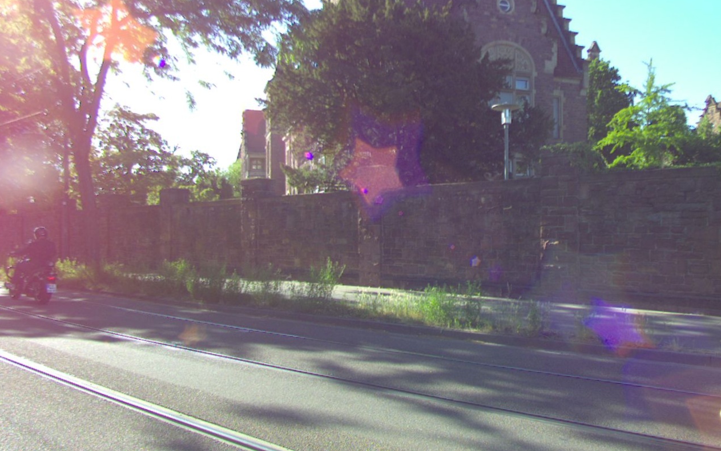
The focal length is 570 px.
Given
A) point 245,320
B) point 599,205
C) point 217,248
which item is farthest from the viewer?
point 217,248

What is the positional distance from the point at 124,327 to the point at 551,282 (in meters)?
7.47

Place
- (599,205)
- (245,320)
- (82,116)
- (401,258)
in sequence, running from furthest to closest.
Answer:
(82,116), (401,258), (245,320), (599,205)

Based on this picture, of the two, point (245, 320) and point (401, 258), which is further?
point (401, 258)

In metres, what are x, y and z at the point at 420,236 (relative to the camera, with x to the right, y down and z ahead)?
(1.34, 0.25, 12.47)

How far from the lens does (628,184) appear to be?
9.31 m

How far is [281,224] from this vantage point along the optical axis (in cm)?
1592

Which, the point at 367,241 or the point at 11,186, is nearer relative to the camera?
the point at 367,241

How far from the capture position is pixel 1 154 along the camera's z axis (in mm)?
38832

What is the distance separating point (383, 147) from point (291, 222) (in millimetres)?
6257

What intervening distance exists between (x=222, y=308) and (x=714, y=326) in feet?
27.9

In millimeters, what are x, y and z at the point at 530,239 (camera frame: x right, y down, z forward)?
(3253, 251, 10597)

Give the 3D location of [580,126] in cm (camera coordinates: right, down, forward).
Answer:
(1469, -639, 3658)

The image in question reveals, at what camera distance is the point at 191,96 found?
68.1 feet

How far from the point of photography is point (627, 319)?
8232 millimetres

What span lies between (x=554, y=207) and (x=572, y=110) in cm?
2913

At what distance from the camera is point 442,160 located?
19.9m

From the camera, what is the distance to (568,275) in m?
9.94

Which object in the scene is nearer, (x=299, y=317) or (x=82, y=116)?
(x=299, y=317)

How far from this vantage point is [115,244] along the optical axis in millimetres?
22912

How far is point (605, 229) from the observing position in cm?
960

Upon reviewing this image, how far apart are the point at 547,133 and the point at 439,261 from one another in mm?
9061

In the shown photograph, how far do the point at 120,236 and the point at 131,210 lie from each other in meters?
1.27
